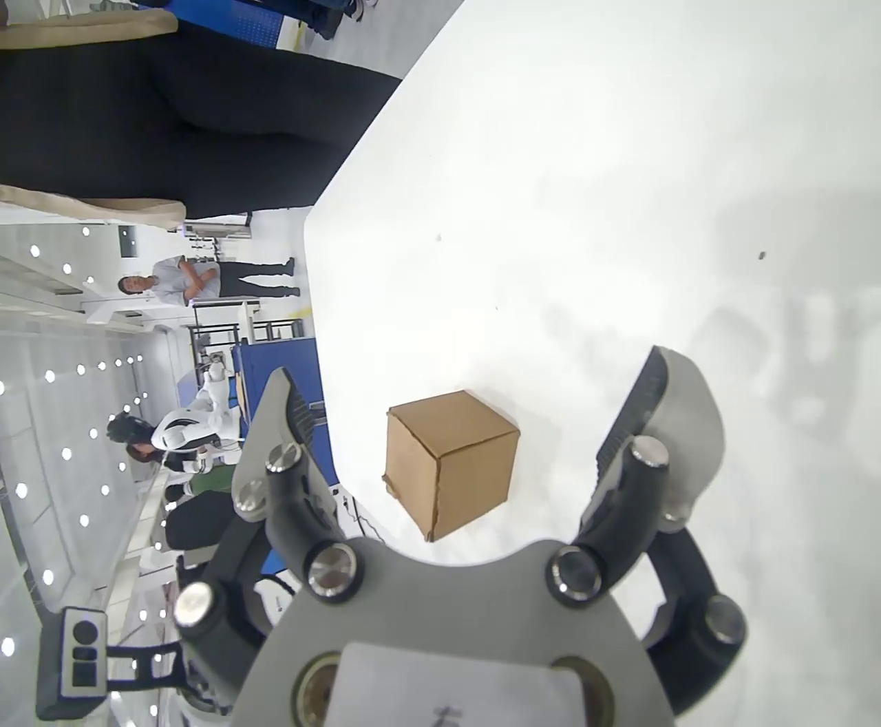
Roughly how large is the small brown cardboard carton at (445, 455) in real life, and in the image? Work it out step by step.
True size ≈ 12.2 cm
Opposite edges: (387, 488), (508, 421)
Apparent size = sqrt((508 - 387)^2 + (488 - 421)^2) = 138 px
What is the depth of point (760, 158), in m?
0.137
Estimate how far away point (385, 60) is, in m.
1.585
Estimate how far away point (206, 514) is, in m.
0.241
